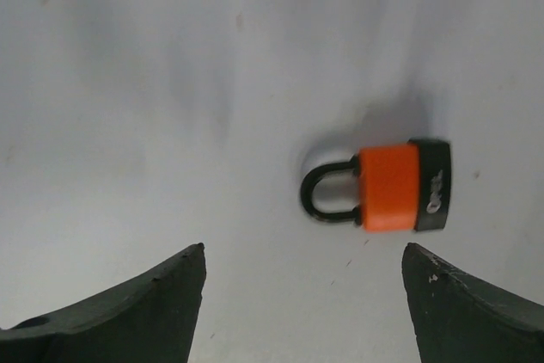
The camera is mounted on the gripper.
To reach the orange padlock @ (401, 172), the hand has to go right.
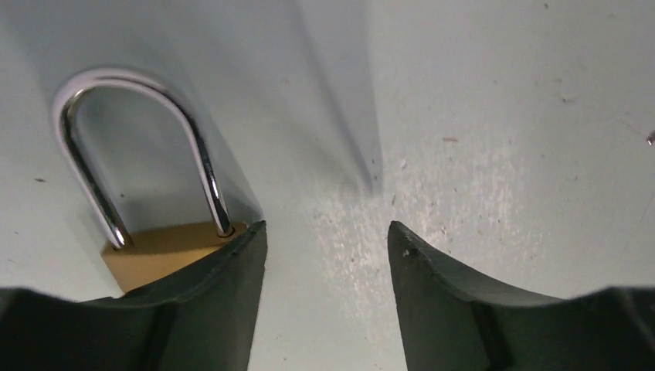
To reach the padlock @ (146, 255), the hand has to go left.
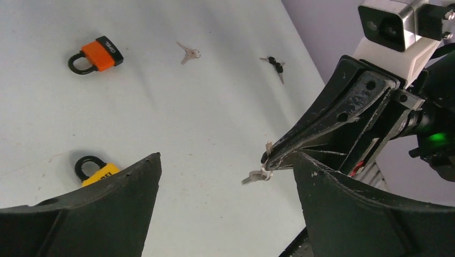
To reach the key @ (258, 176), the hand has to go right.
